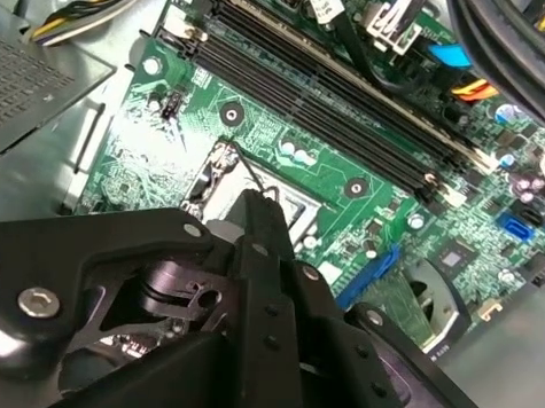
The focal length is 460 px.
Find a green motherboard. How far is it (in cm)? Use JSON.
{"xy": [357, 211], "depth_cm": 24.3}
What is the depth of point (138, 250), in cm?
9.9
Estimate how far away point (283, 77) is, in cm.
20.8
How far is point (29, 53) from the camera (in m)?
0.187
